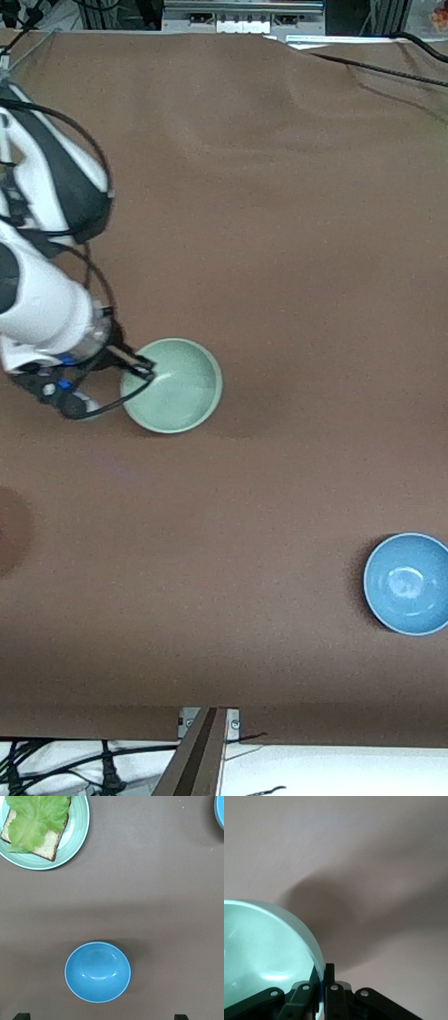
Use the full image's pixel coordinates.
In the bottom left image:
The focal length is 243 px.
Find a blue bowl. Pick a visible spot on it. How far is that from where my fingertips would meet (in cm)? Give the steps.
Where the fingertips would meet: at (103, 1019), depth ~ 16.4 cm
Blue bowl: at (97, 972), depth ~ 54.4 cm
Forward = object depth - fingertip depth = 54.4 - 16.4 = 38.0 cm
Right of the fingertips ~ -3.7 cm
Down from the fingertips ~ 3.7 cm
Straight-line distance = sqrt(forward**2 + right**2 + down**2) = sqrt(38.0**2 + (-3.7)**2 + 3.7**2) = 38.4 cm
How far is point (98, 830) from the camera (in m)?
0.467
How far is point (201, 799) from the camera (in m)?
0.456
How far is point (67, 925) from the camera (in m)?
0.516
